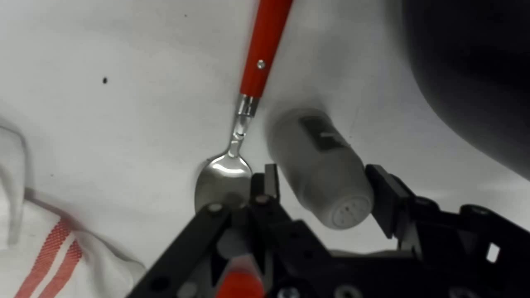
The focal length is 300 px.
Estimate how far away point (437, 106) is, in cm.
16.6
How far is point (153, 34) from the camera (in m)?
0.158
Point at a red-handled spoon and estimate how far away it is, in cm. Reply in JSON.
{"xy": [265, 49], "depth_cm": 16.3}
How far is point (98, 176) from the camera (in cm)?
19.3
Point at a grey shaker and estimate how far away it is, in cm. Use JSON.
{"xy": [319, 165], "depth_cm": 15.2}
